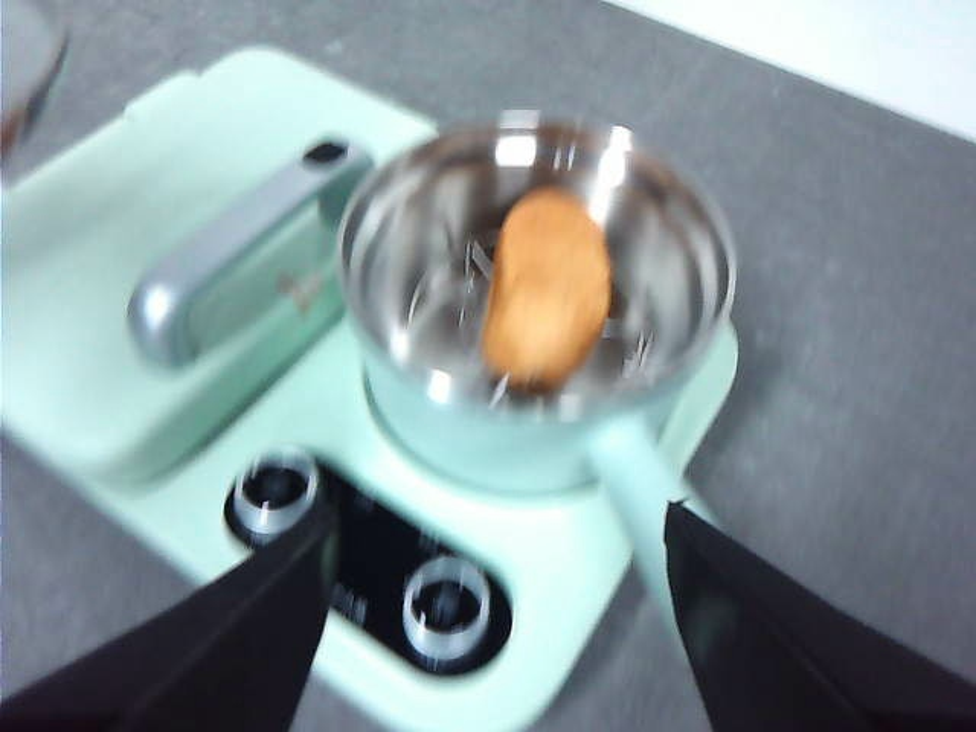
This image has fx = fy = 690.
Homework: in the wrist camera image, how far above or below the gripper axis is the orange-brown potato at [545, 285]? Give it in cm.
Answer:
Up: 0.5 cm.
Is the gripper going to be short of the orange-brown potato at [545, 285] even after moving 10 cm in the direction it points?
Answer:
Yes.
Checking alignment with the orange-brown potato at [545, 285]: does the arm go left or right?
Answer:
Right.
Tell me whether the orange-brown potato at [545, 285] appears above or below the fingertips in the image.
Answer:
Above.
